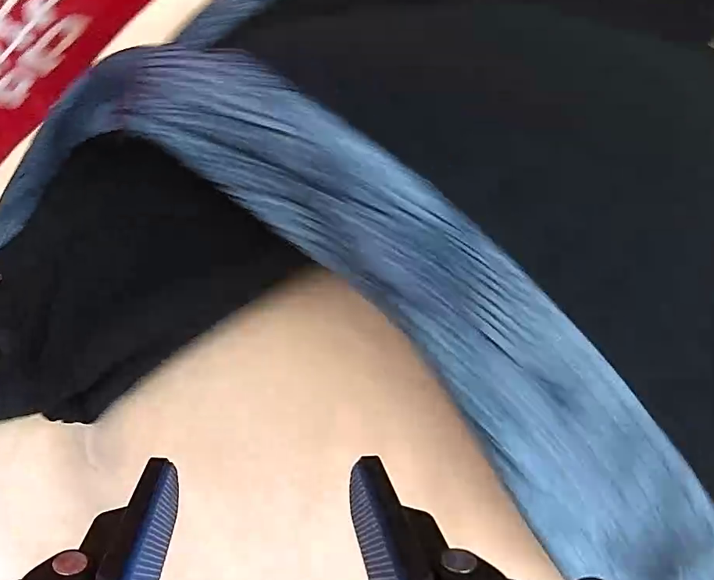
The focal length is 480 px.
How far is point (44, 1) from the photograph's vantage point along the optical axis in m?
0.258

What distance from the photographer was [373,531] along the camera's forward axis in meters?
0.090

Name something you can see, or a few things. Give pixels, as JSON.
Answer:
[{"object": "pants", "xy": [587, 169]}, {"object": "blue band", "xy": [430, 270]}, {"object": "bare cream cloth", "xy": [274, 379]}]

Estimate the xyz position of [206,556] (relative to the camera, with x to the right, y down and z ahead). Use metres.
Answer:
(-0.073, 0.137, 0.210)

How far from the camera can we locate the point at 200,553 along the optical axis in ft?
0.694

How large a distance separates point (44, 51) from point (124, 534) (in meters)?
0.403

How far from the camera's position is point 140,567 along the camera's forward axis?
68 millimetres

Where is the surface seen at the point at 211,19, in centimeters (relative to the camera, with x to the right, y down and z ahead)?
(-7.5, -15.8, 23.5)

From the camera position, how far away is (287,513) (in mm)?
191

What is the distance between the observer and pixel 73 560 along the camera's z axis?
6.1 cm

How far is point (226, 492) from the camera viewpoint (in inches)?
8.11

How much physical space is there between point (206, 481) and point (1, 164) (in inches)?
16.91

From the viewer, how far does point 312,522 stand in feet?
0.611

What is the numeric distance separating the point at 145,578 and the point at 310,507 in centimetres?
12.5

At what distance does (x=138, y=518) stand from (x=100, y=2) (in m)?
0.368
